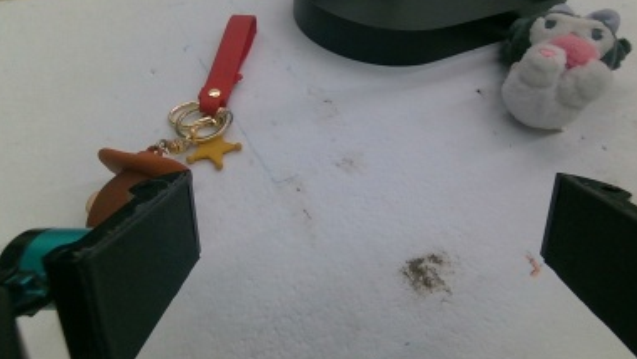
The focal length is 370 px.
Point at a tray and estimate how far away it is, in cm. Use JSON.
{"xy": [391, 14], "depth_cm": 32.6}
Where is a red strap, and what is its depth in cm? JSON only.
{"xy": [238, 36], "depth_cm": 26.1}
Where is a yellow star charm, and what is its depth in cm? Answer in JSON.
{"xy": [212, 150], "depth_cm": 20.1}
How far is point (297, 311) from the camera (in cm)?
15.0
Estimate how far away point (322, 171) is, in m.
0.201
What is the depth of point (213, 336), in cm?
14.1
